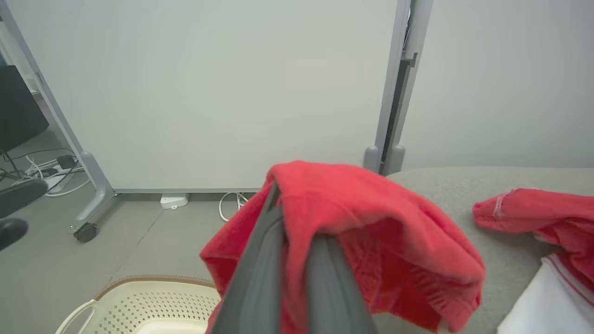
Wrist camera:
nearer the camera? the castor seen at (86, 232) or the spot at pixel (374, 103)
Pretty sure it's the spot at pixel (374, 103).
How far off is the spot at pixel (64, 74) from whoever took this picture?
Its depth is about 60.9 centimeters.
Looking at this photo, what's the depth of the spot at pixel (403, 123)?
Somewhere near 65.3 centimeters.
